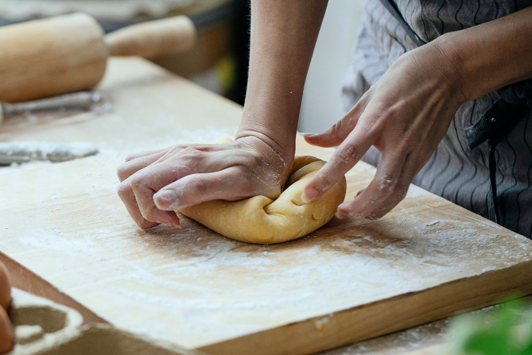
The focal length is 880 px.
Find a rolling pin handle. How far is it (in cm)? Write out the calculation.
Pixel: (152, 37)
Edge pixels: (107, 44), (195, 31)
Apparent size = √((195 - 107)² + (44 - 31)²) = 89 px
Real size ≈ 11.8 cm
Depth = focal length × real size / apparent size = 880 × 11.8 / 89 = 116.7 cm
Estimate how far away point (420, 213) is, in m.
0.712
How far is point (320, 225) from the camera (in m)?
0.682
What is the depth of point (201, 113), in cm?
102.6
